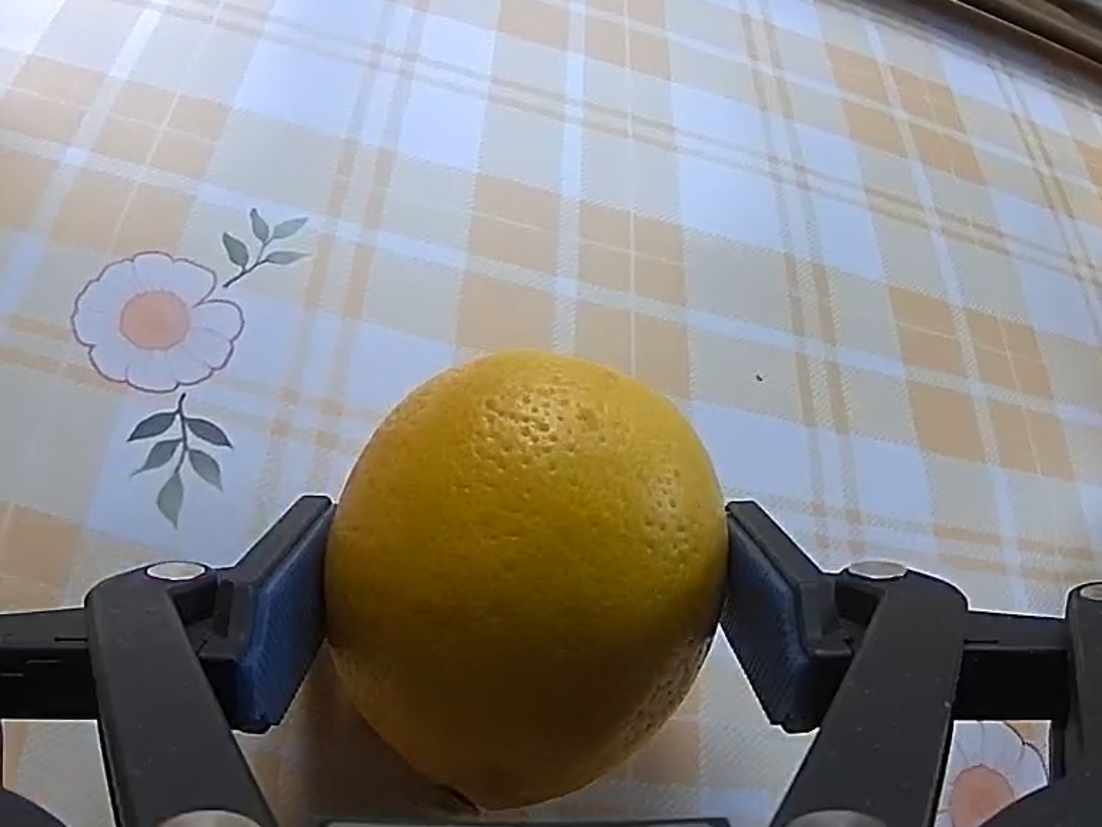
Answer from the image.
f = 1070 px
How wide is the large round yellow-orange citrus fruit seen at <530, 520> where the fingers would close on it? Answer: 4.9 cm
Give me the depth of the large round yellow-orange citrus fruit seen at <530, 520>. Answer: 11.7 cm
